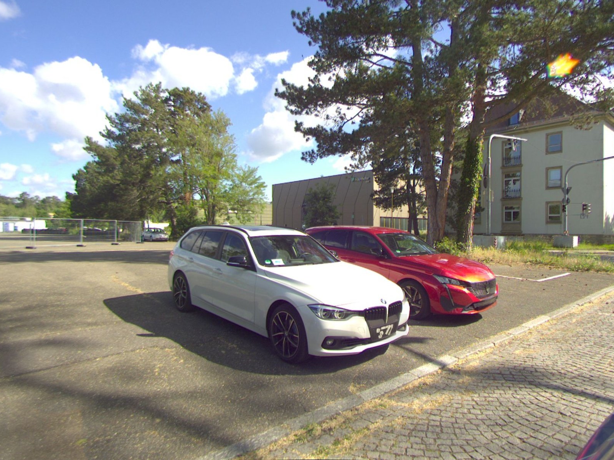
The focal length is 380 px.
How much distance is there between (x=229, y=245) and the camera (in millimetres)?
5823

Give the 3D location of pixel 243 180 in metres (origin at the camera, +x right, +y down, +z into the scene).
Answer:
(-7.11, -5.41, 43.15)

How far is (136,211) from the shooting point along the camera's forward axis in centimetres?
4322

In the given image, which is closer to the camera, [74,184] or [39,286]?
[39,286]

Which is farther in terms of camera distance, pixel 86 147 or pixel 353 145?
pixel 86 147

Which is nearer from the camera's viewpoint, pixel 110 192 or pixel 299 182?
pixel 110 192

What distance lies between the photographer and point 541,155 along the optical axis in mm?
39028

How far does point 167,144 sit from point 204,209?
933 cm

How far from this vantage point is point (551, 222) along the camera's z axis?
1508 inches

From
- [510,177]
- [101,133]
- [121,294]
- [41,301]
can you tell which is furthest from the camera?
[101,133]

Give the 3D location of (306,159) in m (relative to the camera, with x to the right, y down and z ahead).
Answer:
(-0.04, -3.39, 19.01)

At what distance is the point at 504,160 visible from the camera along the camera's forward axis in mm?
41989

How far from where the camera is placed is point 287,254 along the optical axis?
6.57 meters

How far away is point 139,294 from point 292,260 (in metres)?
3.94

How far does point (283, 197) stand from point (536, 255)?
2393 inches

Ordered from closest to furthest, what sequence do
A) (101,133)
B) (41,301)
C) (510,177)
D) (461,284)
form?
(461,284), (41,301), (510,177), (101,133)

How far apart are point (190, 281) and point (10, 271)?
7369 mm

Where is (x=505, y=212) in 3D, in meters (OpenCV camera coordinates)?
(22.23, -1.93, 42.00)

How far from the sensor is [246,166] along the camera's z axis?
137 feet

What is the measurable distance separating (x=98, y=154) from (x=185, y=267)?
4260cm

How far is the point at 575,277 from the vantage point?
11240 millimetres

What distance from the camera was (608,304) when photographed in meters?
7.95

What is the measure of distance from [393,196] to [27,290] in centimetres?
4068
